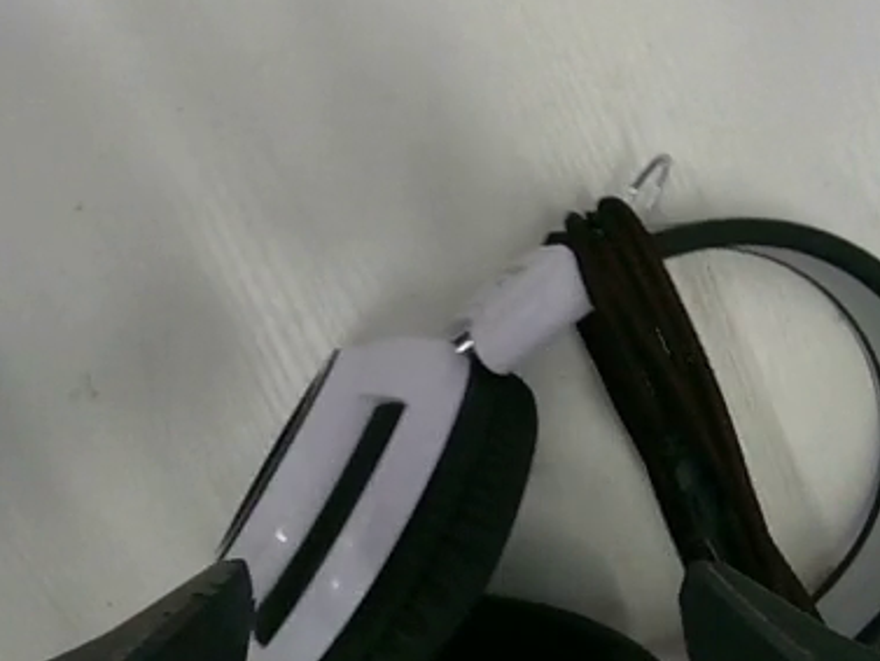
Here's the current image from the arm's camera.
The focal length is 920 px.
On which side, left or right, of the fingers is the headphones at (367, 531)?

Left for the headphones at (367, 531).

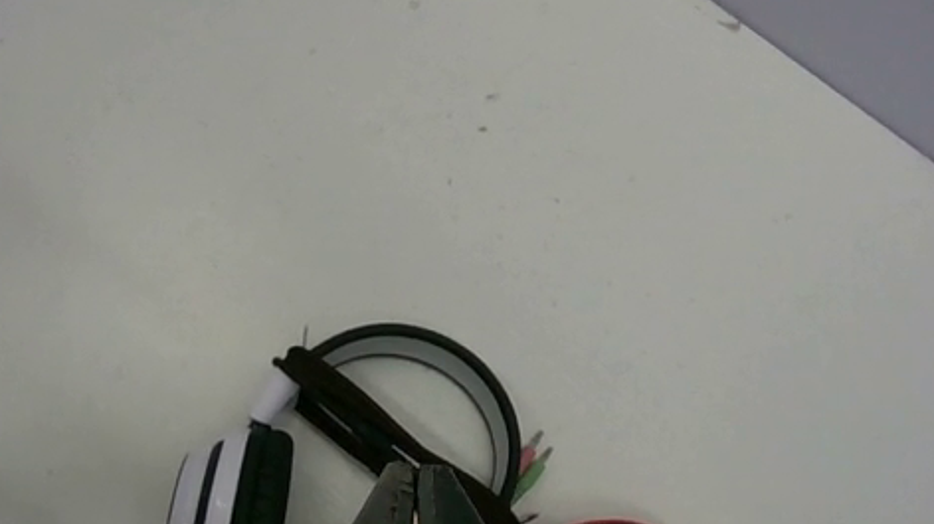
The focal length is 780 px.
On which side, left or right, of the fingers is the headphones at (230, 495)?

Left for the headphones at (230, 495).

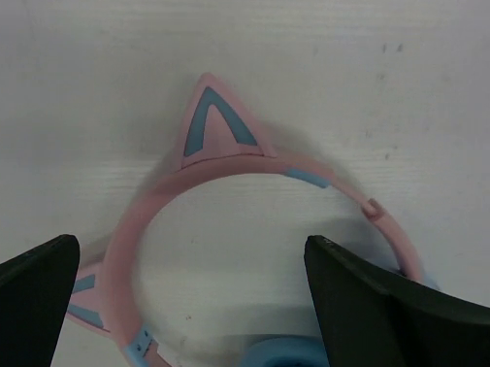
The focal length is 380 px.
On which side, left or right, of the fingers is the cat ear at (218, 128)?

Right for the cat ear at (218, 128).

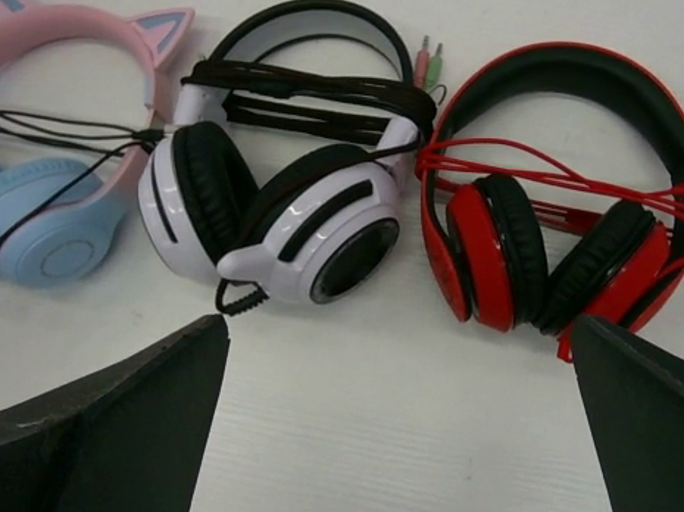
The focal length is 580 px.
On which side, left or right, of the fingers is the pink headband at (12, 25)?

Left for the pink headband at (12, 25).

